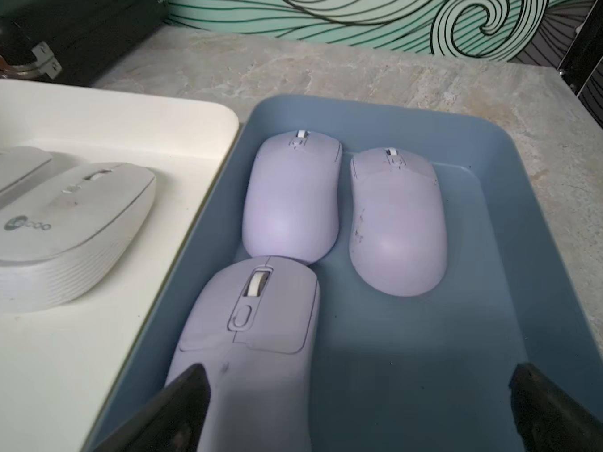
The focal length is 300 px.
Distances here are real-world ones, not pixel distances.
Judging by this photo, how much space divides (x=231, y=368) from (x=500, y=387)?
0.13 m

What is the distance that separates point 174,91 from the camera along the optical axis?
1.013ft

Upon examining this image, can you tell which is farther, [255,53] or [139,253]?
[255,53]

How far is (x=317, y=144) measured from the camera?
0.664 ft

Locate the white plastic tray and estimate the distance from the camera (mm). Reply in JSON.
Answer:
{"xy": [34, 364], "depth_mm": 164}

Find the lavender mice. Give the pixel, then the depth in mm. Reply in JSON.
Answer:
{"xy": [294, 197], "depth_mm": 180}

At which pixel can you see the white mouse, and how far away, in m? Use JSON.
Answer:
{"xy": [56, 234], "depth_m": 0.167}

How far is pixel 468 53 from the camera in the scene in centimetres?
39.0

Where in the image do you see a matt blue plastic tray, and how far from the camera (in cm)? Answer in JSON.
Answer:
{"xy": [428, 364], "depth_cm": 15.3}

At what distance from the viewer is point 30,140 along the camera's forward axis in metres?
0.26

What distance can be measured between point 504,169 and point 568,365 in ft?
0.41

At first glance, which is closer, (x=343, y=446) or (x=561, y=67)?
(x=343, y=446)

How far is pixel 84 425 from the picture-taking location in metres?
0.15

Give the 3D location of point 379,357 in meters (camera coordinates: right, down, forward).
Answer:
(0.042, 0.064, 0.156)

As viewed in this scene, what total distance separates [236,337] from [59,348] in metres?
0.10

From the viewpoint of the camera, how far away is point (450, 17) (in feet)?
1.20

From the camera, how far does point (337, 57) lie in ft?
1.19

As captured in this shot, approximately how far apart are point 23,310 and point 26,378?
28 millimetres

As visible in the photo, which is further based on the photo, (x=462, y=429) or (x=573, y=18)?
(x=573, y=18)

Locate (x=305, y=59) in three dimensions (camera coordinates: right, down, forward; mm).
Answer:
(6, -186, 358)

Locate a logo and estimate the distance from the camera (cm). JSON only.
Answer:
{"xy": [25, 223], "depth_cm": 17.0}

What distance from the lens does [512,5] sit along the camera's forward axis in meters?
0.34
